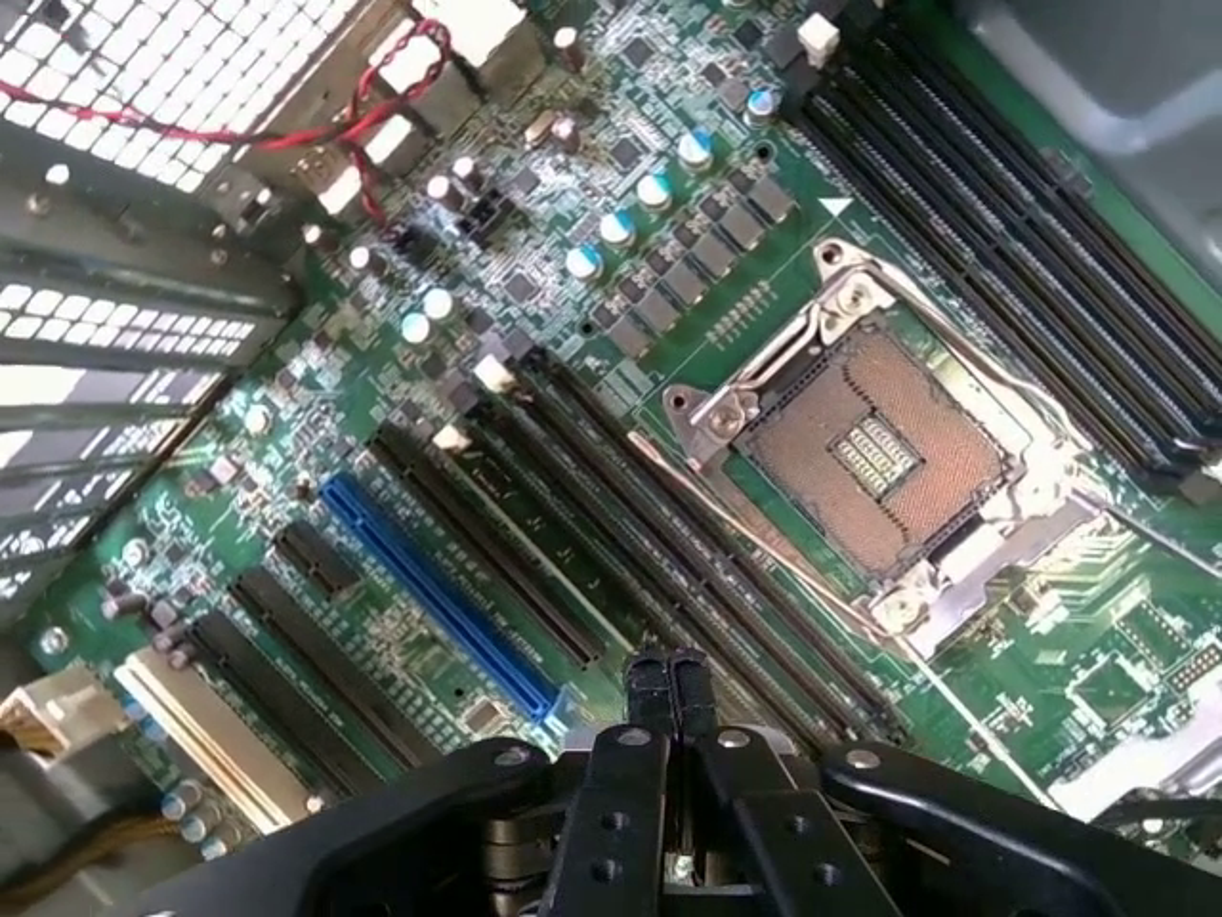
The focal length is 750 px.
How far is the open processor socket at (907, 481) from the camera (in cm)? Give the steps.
Actual span ≈ 8.4 cm
Endpoints: (770, 342), (996, 571)
Span in the image = √((996 - 770)² + (571 - 342)²) = 322 px
Distance = focal length × actual span / span in the image = 750 × 8.4 / 322 = 19.6 cm
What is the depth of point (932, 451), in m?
0.20
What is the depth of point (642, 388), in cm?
20.9
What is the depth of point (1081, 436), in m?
0.19
